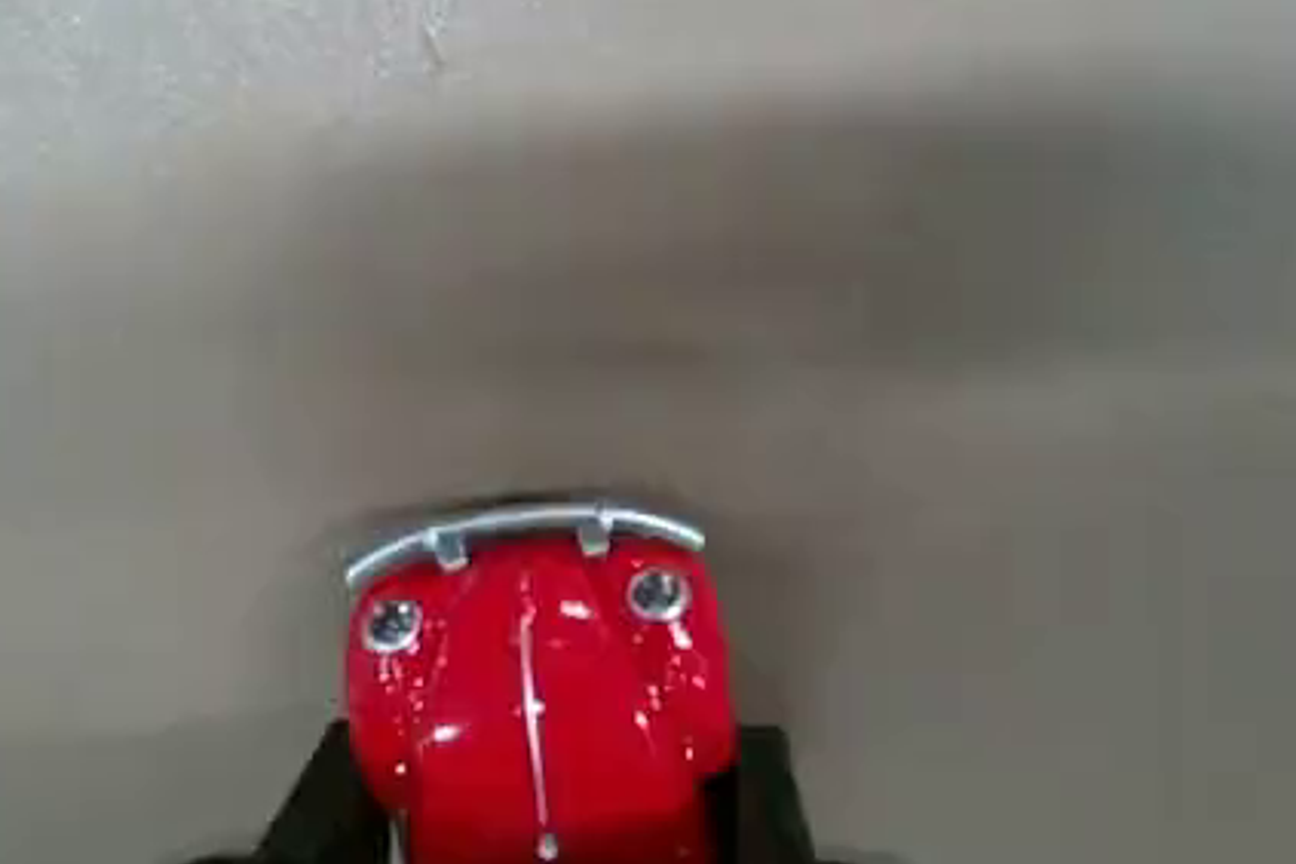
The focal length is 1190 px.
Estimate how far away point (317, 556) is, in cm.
15.3
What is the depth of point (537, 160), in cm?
13.9
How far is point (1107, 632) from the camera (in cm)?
15.1
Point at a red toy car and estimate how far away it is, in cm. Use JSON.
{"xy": [540, 715], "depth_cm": 12.5}
